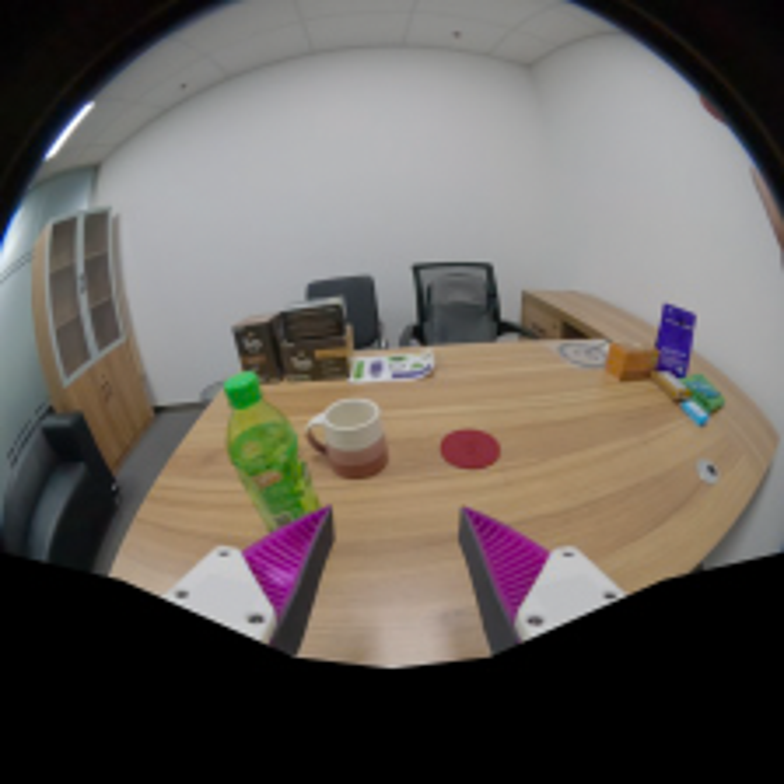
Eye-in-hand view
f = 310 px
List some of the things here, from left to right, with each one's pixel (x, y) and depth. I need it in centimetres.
- dark brown box: [257, 334], 61.2 cm
- green plastic bottle: [260, 442], 22.3 cm
- dark brown box: [316, 316], 59.9 cm
- dark brown box: [330, 355], 63.4 cm
- ceramic mug: [355, 446], 37.2 cm
- black mesh office chair: [358, 292], 151.0 cm
- black mesh office chair: [456, 302], 132.7 cm
- red round coaster: [467, 449], 42.6 cm
- orange box: [628, 362], 53.8 cm

